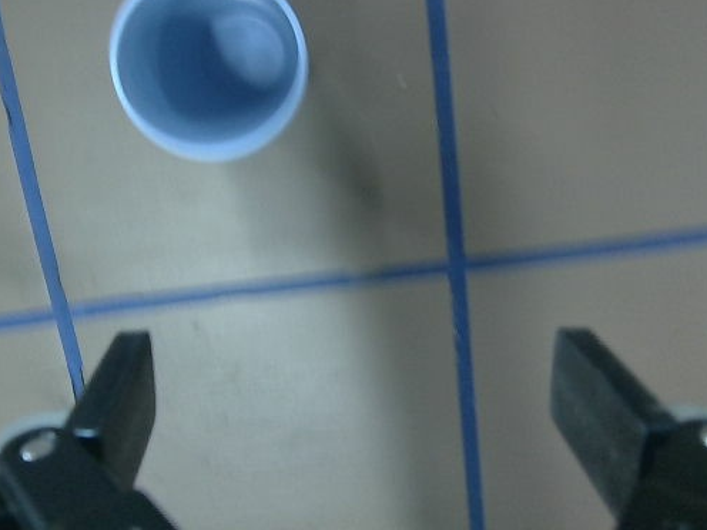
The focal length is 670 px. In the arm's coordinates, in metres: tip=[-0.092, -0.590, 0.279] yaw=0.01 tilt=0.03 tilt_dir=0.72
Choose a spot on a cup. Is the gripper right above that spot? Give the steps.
Cup: at (208, 53)
Where the gripper would land: (323, 180)
Error right in the picture ≈ -0.061 m
Error up in the picture ≈ 0.073 m
Picture right, in the arm's axes = (cos(yaw), sin(yaw)) = (cos(0.01), sin(0.01)) = (1.000, 0.010)
Picture up, in the arm's axes = (-sin(yaw), cos(yaw)) = (-0.010, 1.000)
Move = error right × picture right + error up × picture up = -0.061 × (1.000, 0.010) + 0.073 × (-0.010, 1.000) = (-0.062, 0.072) m
Goal = tip + move = (-0.092, -0.590) + (-0.062, 0.072) = (-0.154, -0.518) m
Distance to move = √((-0.062)² + 0.072²) = 0.095 m
Lined up (within 0.02 m)? 0.095 ≥ 0.02, so no
